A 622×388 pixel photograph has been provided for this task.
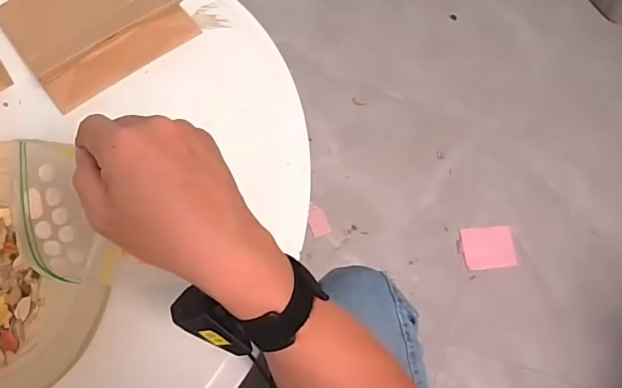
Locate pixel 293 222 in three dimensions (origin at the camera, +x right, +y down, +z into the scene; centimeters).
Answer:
(-1.7, 2.9, 50.2)

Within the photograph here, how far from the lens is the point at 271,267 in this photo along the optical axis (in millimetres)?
313

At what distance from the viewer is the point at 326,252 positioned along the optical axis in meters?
1.15

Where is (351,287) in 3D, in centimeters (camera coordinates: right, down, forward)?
(4.2, 9.1, 49.1)

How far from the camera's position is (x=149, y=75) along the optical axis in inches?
22.38

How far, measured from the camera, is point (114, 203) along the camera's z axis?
0.28 m

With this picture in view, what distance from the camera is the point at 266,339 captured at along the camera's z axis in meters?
0.32

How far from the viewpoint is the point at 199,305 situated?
0.33m

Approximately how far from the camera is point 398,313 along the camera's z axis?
494mm

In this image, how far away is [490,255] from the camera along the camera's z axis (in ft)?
3.88

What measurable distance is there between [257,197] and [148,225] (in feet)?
0.75

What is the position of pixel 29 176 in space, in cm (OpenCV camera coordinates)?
(-22.8, -1.7, 35.8)

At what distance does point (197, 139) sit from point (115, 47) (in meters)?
0.35

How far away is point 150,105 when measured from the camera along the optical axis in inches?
21.60
